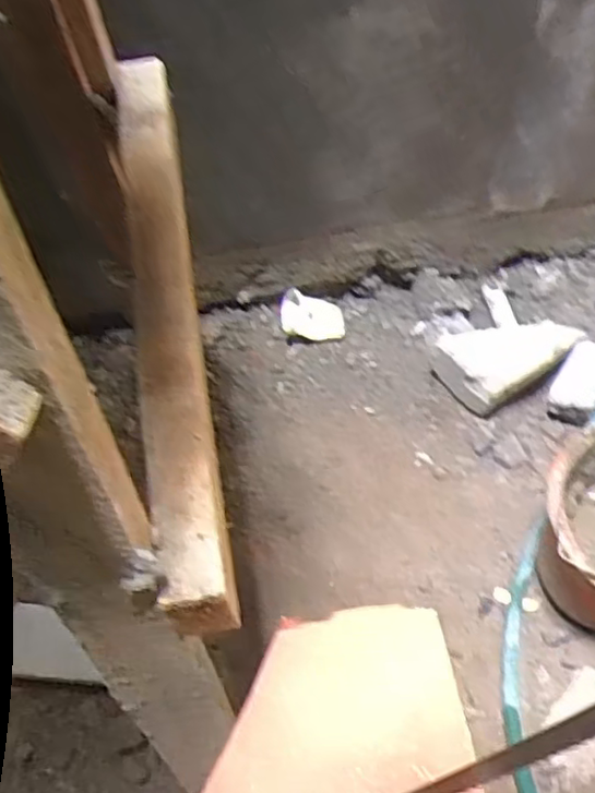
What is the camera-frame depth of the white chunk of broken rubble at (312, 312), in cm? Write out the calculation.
Edges: (279, 316), (343, 316)
True size parallel to the image plane ≈ 9.9 cm
Size in pixels = 343 − 279 = 64 px
Focal length ≈ 720 px
Distance = focal length × true size / size in pixels = 720 × 9.9 / 64 = 111.4 cm
